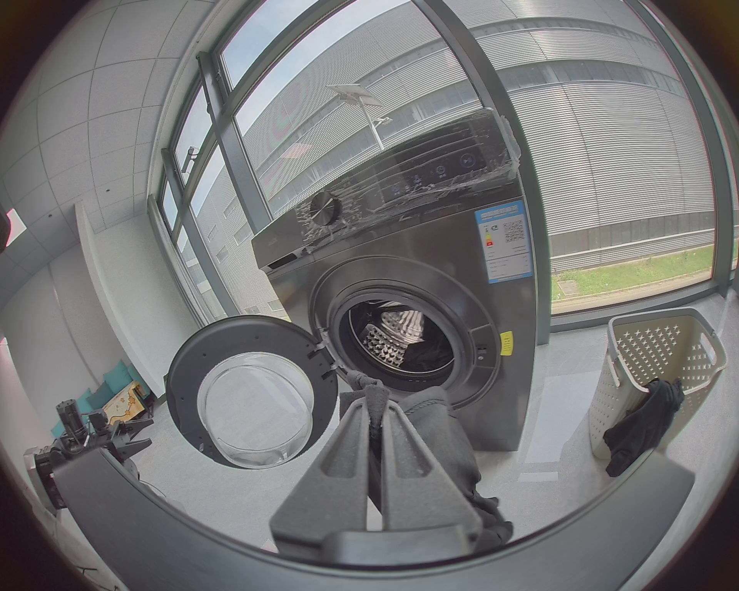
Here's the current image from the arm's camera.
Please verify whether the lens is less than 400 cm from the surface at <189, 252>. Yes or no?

Yes

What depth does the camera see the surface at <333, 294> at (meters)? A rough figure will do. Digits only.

0.44

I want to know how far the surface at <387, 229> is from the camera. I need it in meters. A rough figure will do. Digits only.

0.31

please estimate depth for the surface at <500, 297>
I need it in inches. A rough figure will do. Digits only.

11

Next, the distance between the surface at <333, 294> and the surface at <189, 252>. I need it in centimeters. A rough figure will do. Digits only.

334

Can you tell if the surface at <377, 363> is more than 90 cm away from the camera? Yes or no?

No

